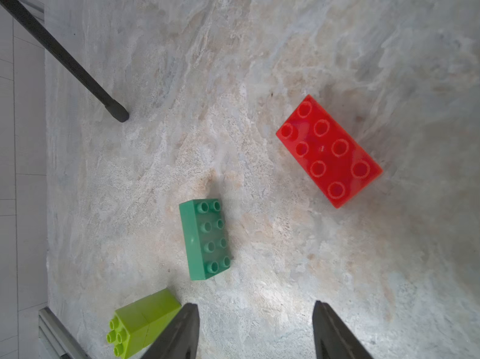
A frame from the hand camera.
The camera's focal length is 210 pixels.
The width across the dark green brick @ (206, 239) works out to 4 cm.
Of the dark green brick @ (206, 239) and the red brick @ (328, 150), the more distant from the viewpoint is the dark green brick.
